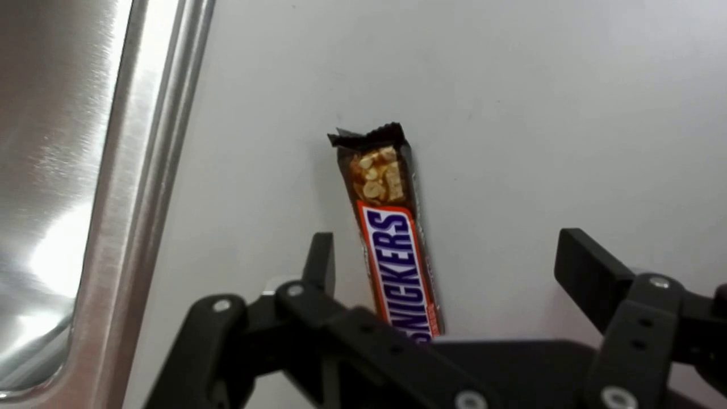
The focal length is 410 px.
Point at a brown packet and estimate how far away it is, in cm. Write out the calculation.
Pixel: (375, 154)
Edge pixels: (362, 240), (420, 224)
Size in the image = √((420 - 362)² + (240 - 224)²) = 60 px
Actual size ≈ 2.8 cm
Depth = focal length × actual size / size in the image = 410 × 2.8 / 60 = 19.1 cm
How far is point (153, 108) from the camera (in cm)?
19.3
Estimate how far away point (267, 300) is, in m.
0.117
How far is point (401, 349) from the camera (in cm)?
8.3
